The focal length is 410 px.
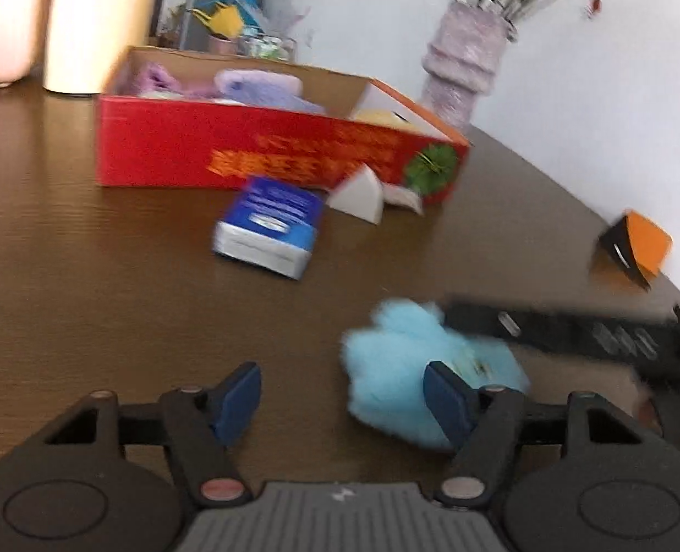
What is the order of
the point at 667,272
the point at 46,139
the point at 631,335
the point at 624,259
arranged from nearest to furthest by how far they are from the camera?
1. the point at 631,335
2. the point at 46,139
3. the point at 624,259
4. the point at 667,272

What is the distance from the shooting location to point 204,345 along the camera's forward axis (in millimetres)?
187

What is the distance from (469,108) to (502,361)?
24.22 inches

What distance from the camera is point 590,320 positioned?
13.2 cm

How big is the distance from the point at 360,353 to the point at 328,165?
0.648 feet

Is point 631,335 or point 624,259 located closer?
point 631,335

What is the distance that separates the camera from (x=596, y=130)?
610mm

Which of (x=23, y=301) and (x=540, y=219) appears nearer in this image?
(x=23, y=301)

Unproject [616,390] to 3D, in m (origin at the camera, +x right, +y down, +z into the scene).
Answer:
(0.204, 0.086, 0.246)

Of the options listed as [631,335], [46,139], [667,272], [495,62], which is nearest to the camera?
[631,335]

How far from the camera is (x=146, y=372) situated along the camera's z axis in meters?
0.16

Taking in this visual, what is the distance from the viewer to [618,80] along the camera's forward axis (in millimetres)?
545

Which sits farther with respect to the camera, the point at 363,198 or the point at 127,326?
the point at 363,198

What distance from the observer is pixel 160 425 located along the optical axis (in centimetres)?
8.8

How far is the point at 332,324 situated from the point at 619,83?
2.285 ft

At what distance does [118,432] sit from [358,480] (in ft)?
0.35

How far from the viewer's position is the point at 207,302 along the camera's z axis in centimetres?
20.8

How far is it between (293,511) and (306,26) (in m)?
2.18

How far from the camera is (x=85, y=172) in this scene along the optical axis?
0.886 ft

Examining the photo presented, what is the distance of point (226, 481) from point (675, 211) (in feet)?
2.34

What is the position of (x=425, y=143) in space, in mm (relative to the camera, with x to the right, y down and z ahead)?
(74, -116, 341)

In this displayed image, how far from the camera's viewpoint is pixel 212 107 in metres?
0.25

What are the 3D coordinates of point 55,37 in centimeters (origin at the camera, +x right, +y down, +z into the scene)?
(-35.0, -28.9, 34.8)
